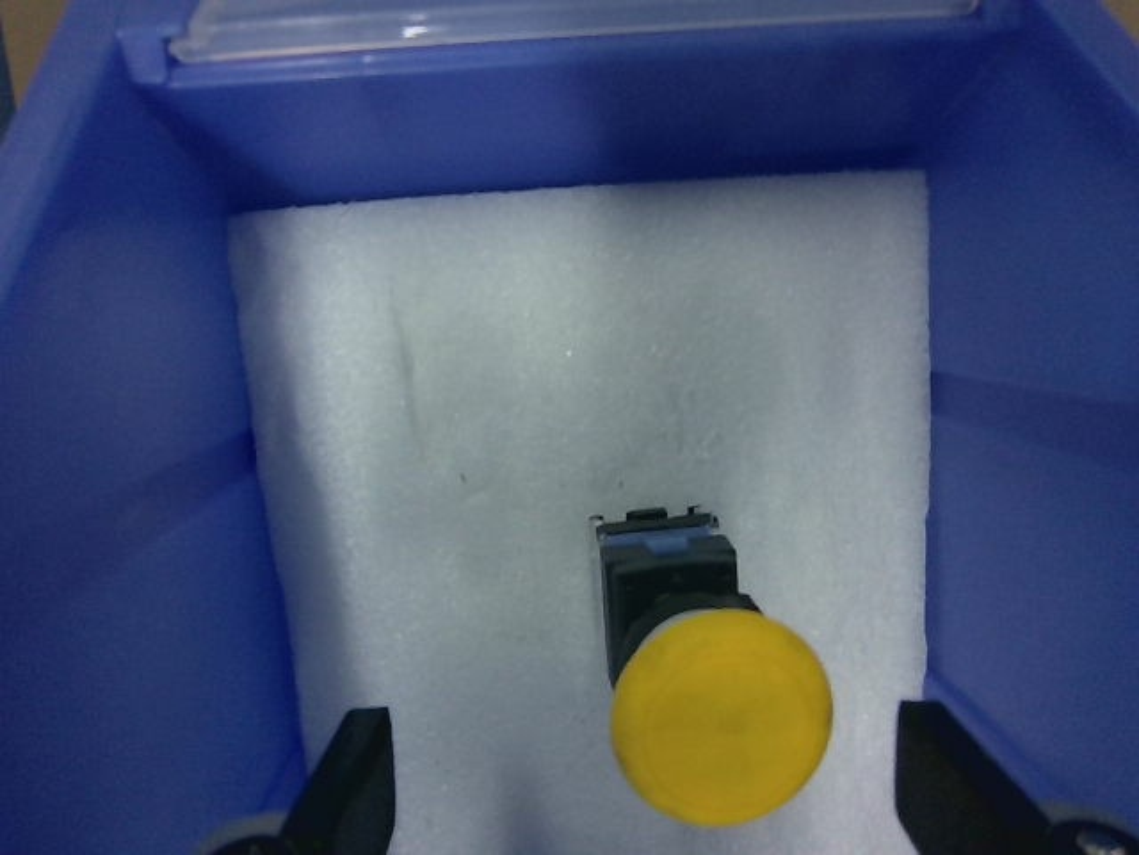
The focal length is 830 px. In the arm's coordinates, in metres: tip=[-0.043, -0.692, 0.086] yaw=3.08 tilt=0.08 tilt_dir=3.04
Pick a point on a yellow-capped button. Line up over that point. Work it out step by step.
Yellow-capped button: at (721, 718)
Where the gripper would land: (638, 726)
Gap right in the image: about 0.010 m
Gap up in the image: about 0.012 m
Image right, in the arm's axes = (cos(yaw), sin(yaw)) = (cos(3.08), sin(3.08)) = (-0.998, 0.062)
Image up, in the arm's axes = (-sin(yaw), cos(yaw)) = (-0.062, -0.998)
Move = gap right * image right + gap up * image up = 0.010 * (-0.998, 0.062) + 0.012 * (-0.062, -0.998) = (-0.011, -0.011) m
Goal = tip + move = (-0.043, -0.692) + (-0.011, -0.011) = (-0.054, -0.703) m
Distance to move = sqrt((-0.011)^2 + (-0.011)^2) = 0.016 m
Lined up to begin with (within 0.02 m)? 0.016 < 0.02, so yes
